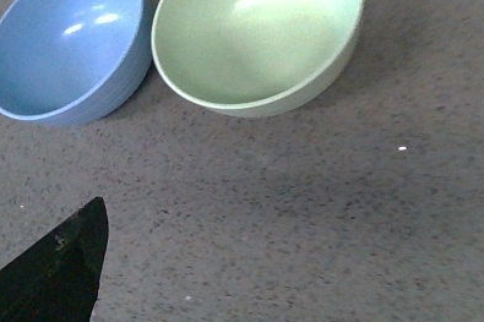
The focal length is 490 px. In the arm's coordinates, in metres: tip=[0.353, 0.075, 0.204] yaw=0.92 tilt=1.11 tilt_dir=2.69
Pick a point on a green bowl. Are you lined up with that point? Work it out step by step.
Green bowl: at (260, 15)
Going straight down, the gripper lands at: (399, 320)
Offset right in the picture ≈ -0.065 m
Offset up in the picture ≈ 0.196 m
Picture right, in the arm's axes = (cos(yaw), sin(yaw)) = (cos(0.92), sin(0.92)) = (0.606, 0.796)
Picture up, in the arm's axes = (-sin(yaw), cos(yaw)) = (-0.796, 0.606)
Move = offset right * picture right + offset up * picture up = -0.065 * (0.606, 0.796) + 0.196 * (-0.796, 0.606) = (-0.195, 0.067) m
Goal = tip + move = (0.353, 0.075) + (-0.195, 0.067) = (0.158, 0.142) m
Distance to move = sqrt((-0.195)^2 + 0.067^2) = 0.206 m
Lined up (within 0.02 m)? 0.206 >= 0.02, so no
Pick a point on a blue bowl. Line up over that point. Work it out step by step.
Blue bowl: at (66, 58)
Going straight down, the gripper lands at: (399, 320)
Offset right in the picture ≈ -0.224 m
Offset up in the picture ≈ 0.194 m
Picture right, in the arm's axes = (cos(yaw), sin(yaw)) = (cos(0.92), sin(0.92)) = (0.606, 0.796)
Picture up, in the arm's axes = (-sin(yaw), cos(yaw)) = (-0.796, 0.606)
Move = offset right * picture right + offset up * picture up = -0.224 * (0.606, 0.796) + 0.194 * (-0.796, 0.606) = (-0.290, -0.061) m
Goal = tip + move = (0.353, 0.075) + (-0.290, -0.061) = (0.063, 0.014) m
Distance to move = sqrt((-0.290)^2 + (-0.061)^2) = 0.296 m
Lined up to begin with (within 0.02 m)? 0.296 >= 0.02, so no
